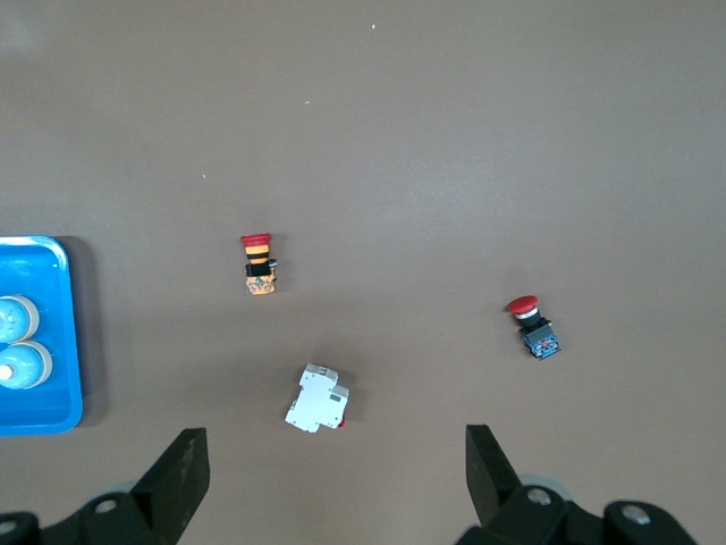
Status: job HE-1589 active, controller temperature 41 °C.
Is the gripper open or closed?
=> It is open.
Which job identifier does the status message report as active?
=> HE-1589
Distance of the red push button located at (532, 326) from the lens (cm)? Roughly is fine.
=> 56 centimetres
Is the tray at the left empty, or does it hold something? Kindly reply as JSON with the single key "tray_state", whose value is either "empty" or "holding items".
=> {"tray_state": "holding items"}
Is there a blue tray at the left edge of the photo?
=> Yes, a blue tray is partly visible at the left edge.
